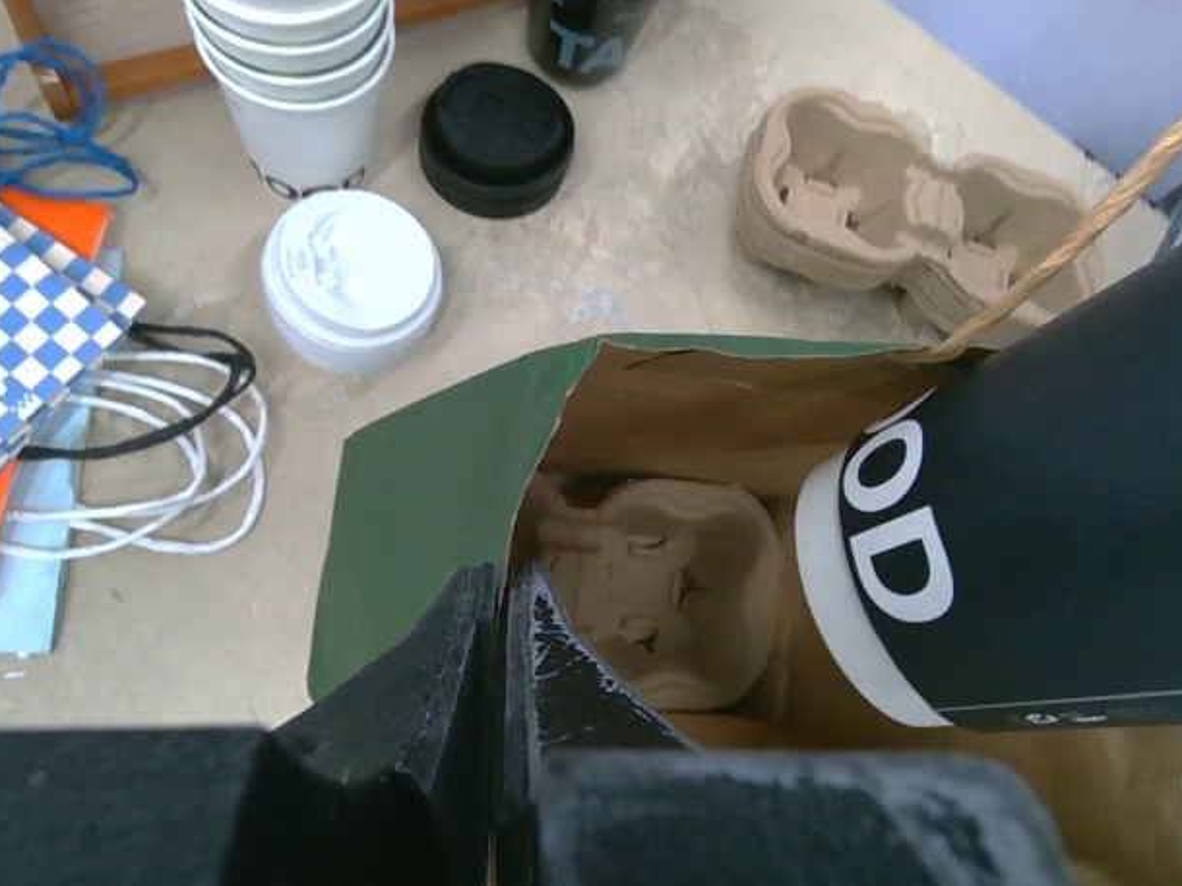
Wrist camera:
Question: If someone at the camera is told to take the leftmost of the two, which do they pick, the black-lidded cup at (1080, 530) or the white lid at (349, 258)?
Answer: the white lid

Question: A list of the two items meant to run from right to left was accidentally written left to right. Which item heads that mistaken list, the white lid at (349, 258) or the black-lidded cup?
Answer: the white lid

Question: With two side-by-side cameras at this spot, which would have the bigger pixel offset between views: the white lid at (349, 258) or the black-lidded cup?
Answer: the black-lidded cup

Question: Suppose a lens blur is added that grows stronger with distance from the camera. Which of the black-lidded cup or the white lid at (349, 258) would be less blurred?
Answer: the black-lidded cup

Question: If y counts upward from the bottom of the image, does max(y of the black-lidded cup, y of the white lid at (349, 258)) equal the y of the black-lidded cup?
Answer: no

